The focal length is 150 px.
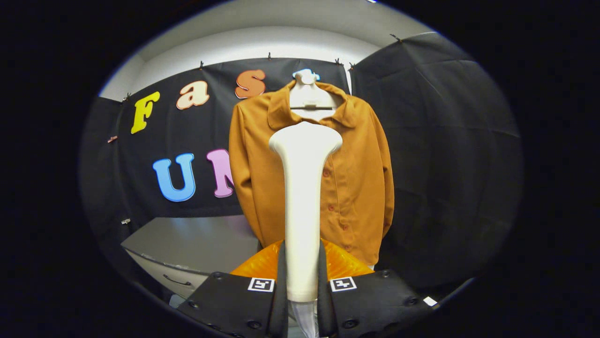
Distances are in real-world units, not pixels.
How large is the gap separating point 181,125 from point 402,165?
1.34 meters

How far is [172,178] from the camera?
69.1 cm

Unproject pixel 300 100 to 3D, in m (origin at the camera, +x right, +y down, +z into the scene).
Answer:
(-0.006, -0.231, 0.367)

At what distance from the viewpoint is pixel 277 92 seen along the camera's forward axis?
0.35 meters

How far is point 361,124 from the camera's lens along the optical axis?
39.1 centimetres

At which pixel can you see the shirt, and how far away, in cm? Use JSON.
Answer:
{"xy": [356, 179], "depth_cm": 39.5}

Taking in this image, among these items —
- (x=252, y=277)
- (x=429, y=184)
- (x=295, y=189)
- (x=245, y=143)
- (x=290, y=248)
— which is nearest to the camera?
(x=252, y=277)

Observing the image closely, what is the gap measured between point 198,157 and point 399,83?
4.236 feet

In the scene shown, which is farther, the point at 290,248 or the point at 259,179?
the point at 259,179

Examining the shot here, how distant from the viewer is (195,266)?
0.22 m

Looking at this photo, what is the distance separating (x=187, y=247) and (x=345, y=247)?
45.0cm

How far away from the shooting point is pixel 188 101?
0.66 m

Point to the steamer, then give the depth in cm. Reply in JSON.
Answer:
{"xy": [304, 188], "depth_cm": 13.5}

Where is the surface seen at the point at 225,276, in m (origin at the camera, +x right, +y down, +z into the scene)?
(-0.045, 0.067, 0.061)

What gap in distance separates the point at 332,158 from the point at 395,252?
2.881 feet

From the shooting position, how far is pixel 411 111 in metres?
0.59

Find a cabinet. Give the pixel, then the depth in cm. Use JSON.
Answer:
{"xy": [196, 244], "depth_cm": 31.3}

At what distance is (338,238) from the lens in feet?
1.24

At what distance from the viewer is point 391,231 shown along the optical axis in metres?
0.80

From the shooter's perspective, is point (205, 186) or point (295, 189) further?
point (205, 186)
